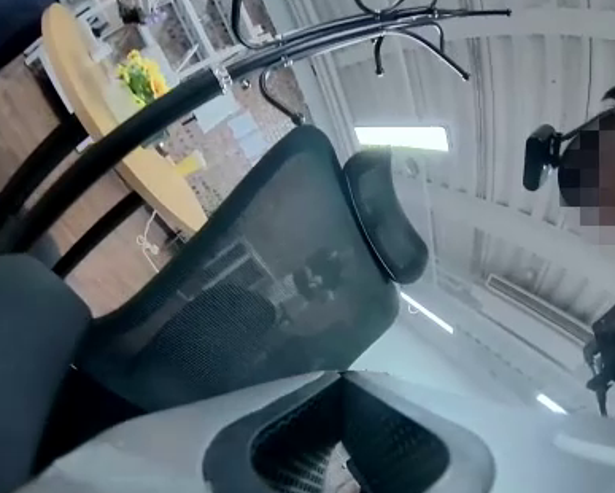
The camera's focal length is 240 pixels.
Query: the depth at the backrest near (251,283) (inches)?
Result: 14.1 inches
Query: If you measured from the camera, how much farther would the point at (445,115) be than the point at (247,256) (inches)?
Result: 52.8 inches
Query: depth check: the point at (421,190) vs the point at (485,135), which is farther
Result: The point at (421,190)
Query: farther from camera: the point at (305,202) than the point at (242,155)? Reply YES or NO.
Result: NO
Query: Tell me the distance from the viewpoint to the point at (294,347). Measure in inches.
Result: 16.7 inches
Query: In the actual world, the point at (421,190) is how far from the backrest near (251,283) (inches)?
Result: 96.6 inches
Query: How distant is the point at (485,135) from the point at (242,155) (inches)?
Result: 89.8 inches
